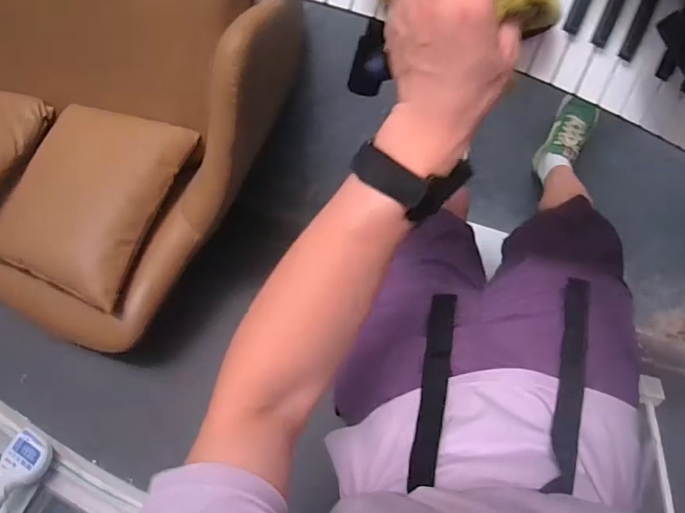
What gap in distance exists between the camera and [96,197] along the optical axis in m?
0.925

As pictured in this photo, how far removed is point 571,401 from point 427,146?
1.091 ft

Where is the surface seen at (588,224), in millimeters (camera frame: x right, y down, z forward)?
(401, -49, 697)

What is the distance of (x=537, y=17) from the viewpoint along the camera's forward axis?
0.294 meters

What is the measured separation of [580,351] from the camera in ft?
1.635

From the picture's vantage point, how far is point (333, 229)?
0.319 m

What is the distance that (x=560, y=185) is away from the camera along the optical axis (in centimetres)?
101.8

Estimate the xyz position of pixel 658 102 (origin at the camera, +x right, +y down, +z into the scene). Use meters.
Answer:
(0.271, -0.132, 0.326)

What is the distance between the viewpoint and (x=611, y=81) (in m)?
0.331

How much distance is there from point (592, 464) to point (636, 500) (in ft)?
0.286

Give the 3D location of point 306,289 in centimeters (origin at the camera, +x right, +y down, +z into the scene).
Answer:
(-2.5, 2.3, 32.1)

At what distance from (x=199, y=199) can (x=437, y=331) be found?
0.595 meters

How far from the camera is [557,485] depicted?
1.194 ft

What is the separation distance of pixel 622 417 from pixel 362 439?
11.81 inches

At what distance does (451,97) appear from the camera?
0.290 m

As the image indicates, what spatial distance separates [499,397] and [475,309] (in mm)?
142

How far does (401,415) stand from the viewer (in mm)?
522
